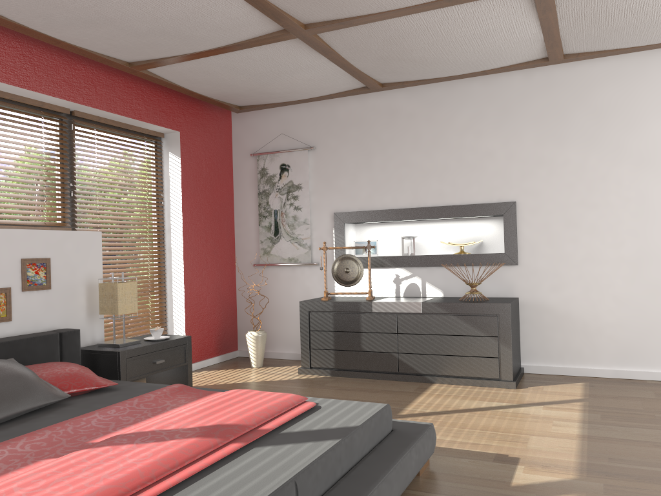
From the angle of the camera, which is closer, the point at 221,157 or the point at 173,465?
the point at 173,465

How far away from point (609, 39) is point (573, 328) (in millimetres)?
2096

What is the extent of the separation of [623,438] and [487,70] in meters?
2.77

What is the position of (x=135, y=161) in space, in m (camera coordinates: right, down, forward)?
(-1.65, -0.73, 4.83)

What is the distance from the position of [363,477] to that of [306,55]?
2871 millimetres

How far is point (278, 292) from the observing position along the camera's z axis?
18.1 feet

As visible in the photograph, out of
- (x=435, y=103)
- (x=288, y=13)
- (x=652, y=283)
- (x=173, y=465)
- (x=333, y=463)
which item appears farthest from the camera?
(x=435, y=103)

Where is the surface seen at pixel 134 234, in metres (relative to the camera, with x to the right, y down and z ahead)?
(-1.62, -0.11, 4.74)

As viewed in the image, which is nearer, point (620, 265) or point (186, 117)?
point (620, 265)

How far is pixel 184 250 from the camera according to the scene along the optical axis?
16.5 ft

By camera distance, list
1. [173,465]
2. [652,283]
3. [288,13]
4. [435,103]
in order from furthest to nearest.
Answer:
[435,103] > [652,283] > [288,13] > [173,465]

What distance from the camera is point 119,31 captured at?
3.33 meters

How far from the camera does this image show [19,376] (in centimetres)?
262

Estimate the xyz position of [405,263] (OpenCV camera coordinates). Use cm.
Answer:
(65, 13, 496)

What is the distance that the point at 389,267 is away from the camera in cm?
504

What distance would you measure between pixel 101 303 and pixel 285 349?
208cm

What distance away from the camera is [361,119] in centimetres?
515

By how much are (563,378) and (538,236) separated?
1100 mm

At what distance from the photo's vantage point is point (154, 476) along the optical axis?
171 centimetres

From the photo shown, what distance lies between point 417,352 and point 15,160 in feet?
10.3

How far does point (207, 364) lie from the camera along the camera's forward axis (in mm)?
5225

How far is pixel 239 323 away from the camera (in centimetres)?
571

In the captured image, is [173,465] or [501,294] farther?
[501,294]
